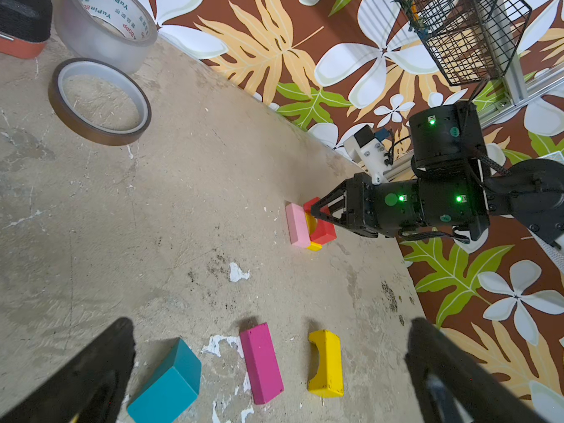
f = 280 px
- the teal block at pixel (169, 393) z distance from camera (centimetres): 20
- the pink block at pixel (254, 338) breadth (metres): 0.03
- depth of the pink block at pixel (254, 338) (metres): 0.28
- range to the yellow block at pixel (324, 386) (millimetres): 302
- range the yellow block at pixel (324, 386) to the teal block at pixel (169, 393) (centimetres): 18
